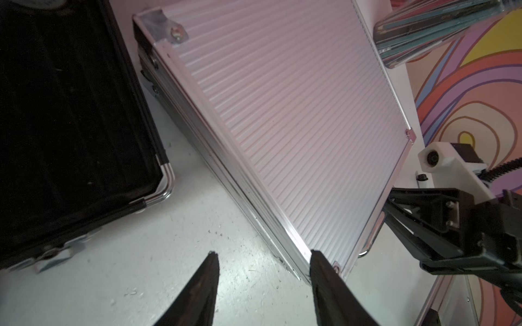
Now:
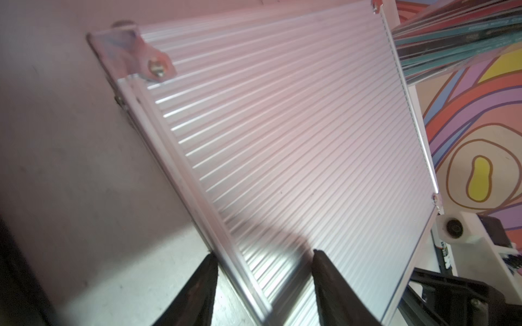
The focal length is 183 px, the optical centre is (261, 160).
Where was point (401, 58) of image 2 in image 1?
[393, 37]
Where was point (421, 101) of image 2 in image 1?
[414, 85]
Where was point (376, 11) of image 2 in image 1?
out of view
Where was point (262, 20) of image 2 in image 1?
out of view
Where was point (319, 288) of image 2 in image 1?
on the gripper
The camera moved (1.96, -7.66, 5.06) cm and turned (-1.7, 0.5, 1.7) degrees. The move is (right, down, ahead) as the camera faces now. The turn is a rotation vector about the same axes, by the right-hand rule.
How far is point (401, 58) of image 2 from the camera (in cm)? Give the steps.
Same point in image 1: (393, 37)
Lens distortion: small, but non-square pixels can throw off triangulation
Depth ≈ 24.9 cm
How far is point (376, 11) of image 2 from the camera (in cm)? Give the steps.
Same point in image 1: out of view, so can't triangulate
Depth ≈ 15.5 cm
